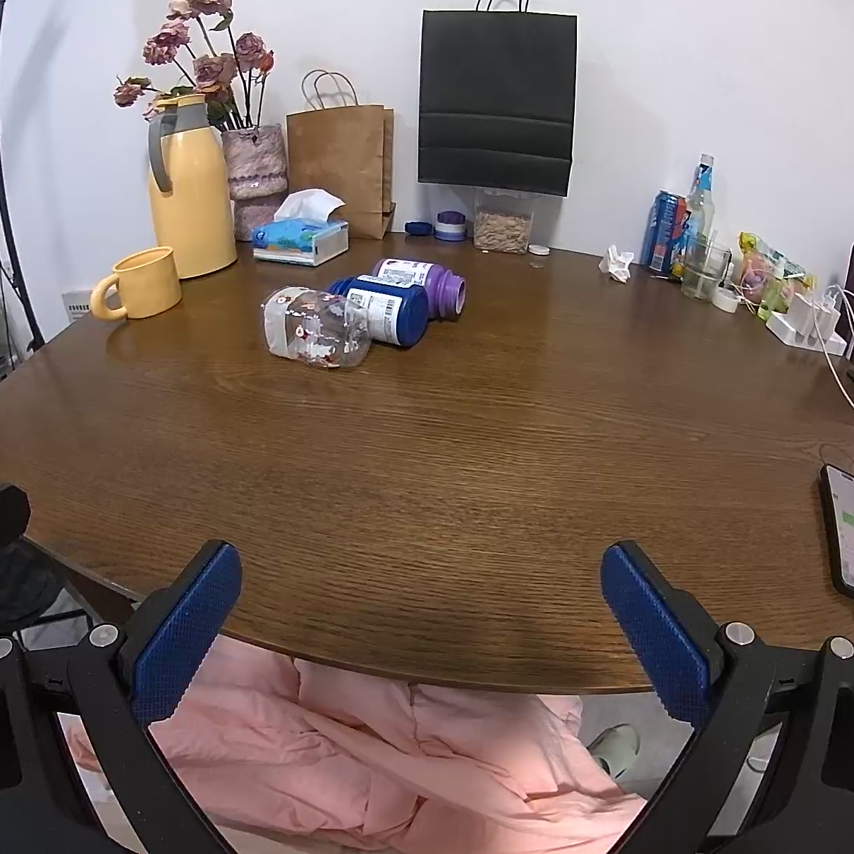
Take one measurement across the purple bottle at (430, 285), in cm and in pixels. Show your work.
True span ≈ 9.6 cm
Opposite edges: (394, 258), (462, 309)
Span in pixels = √((462 − 394)² + (309 − 258)²) = 85 px
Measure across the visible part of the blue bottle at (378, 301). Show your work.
True span ≈ 5.8 cm
Opposite edges: (372, 337), (382, 280)
Span in pixels = √((382 − 372)² + (337 − 280)²) = 58 px
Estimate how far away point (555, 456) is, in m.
0.319
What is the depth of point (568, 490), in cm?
29.2
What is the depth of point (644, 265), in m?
0.746
